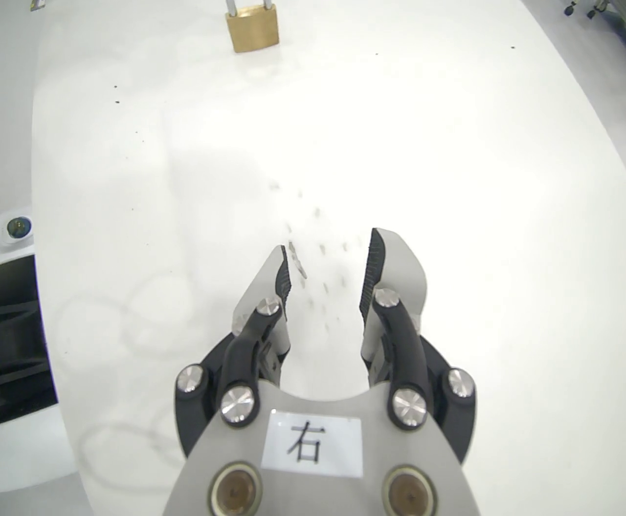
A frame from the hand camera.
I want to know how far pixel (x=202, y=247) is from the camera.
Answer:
about 178 millimetres
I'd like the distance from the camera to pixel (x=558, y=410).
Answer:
about 167 millimetres
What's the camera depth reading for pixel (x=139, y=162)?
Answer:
about 192 millimetres
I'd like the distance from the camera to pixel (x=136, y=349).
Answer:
about 162 millimetres
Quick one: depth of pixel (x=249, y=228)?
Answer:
about 183 millimetres
